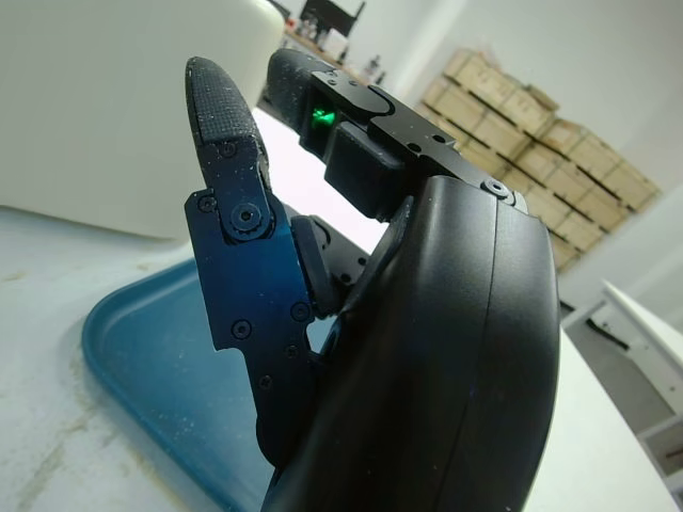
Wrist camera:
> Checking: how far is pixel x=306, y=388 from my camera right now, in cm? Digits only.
7.0
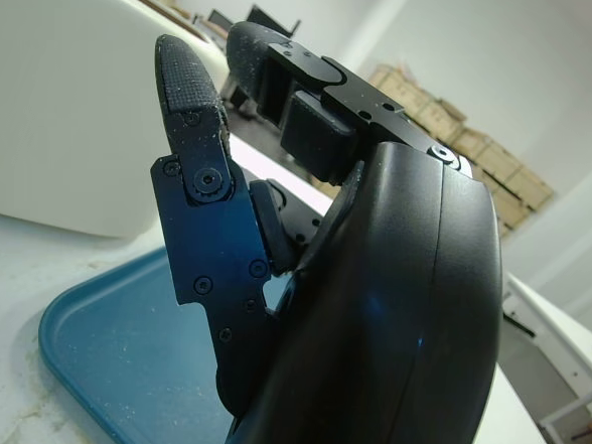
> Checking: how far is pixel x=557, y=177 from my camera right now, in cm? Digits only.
281.2
